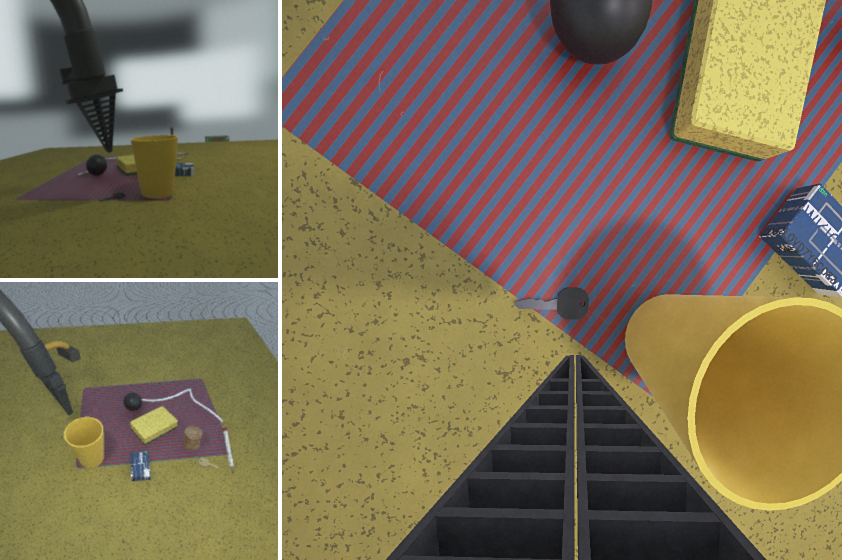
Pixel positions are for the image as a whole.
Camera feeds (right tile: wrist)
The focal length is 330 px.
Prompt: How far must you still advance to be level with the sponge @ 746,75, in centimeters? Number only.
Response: 9.8

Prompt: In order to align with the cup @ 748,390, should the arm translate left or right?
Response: right

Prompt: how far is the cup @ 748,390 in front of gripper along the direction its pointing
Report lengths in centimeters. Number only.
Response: 5.9

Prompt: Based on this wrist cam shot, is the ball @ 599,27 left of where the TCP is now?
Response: no

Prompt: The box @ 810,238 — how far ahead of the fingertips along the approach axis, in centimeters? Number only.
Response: 11.0

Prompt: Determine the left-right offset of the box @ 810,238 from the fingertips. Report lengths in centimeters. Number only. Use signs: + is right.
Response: 16.3

